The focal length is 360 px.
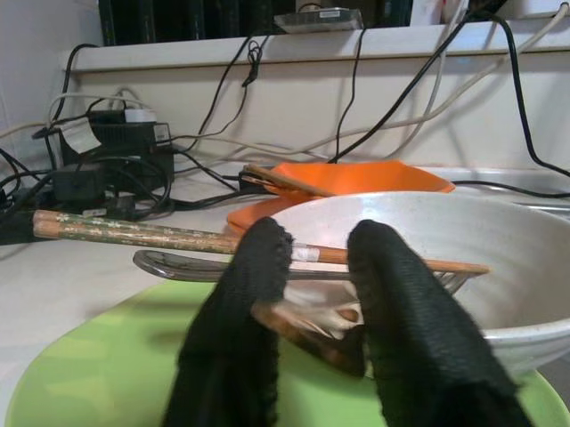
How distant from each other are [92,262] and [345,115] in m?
0.42

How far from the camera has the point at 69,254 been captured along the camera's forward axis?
0.36m

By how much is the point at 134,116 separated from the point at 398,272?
2.027ft

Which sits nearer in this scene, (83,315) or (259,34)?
(83,315)

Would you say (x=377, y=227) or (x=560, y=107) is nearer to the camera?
(x=377, y=227)

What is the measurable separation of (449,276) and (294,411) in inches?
4.59

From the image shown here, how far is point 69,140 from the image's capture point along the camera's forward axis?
0.54 meters

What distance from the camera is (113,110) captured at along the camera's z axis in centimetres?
60.8

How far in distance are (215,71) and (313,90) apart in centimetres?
17.9

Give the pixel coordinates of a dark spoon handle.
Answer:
(303,325)

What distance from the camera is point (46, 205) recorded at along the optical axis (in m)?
0.40

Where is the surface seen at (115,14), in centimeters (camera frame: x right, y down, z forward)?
(-33.2, -38.6, 68.9)

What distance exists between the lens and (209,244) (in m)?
0.16

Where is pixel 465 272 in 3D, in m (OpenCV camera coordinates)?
(0.102, 0.034, 0.203)

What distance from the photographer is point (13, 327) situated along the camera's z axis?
234 mm

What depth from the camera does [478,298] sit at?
0.671 ft

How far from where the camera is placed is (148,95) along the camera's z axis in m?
0.68

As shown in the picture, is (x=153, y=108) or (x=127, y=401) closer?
(x=127, y=401)
